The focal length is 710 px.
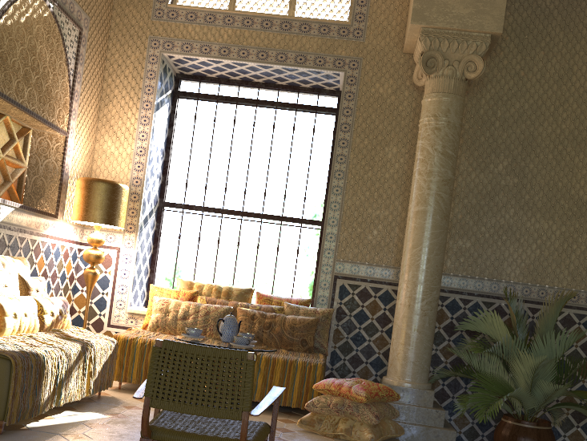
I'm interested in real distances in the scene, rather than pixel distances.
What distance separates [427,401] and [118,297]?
4844 millimetres

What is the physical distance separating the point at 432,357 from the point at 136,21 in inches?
268

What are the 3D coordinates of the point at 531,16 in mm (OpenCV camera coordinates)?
(3487, -2968, 10812)

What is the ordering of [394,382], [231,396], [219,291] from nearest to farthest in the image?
1. [231,396]
2. [394,382]
3. [219,291]

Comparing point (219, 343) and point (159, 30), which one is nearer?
point (219, 343)

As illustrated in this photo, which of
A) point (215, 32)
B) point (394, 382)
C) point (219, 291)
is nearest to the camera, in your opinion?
point (394, 382)

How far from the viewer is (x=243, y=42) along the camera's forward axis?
436 inches

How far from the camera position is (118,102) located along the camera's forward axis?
11.1 m

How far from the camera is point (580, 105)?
10609 mm

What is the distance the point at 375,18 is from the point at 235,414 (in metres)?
8.17

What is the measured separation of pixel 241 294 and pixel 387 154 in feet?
9.89

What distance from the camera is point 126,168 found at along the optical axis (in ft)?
36.0

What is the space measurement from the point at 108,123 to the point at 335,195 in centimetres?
366

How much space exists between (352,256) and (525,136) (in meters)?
3.07

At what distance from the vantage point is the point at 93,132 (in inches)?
430

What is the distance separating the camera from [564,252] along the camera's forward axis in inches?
409

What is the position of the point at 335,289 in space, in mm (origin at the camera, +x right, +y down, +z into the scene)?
(622, 1024, 10549)

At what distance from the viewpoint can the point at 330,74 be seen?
11080 millimetres

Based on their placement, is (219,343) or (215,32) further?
(215,32)

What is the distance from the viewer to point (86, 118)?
10.6 metres

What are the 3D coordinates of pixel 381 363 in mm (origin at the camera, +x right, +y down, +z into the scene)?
(1308, 2117, 10386)

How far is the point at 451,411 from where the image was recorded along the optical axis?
33.6 ft

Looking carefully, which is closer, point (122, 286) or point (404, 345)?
point (404, 345)
